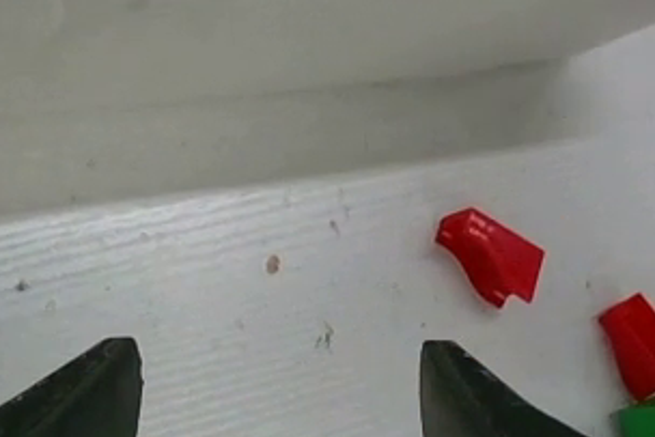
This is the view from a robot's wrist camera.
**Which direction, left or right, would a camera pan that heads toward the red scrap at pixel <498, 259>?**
Right

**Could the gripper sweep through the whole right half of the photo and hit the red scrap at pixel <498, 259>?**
Yes

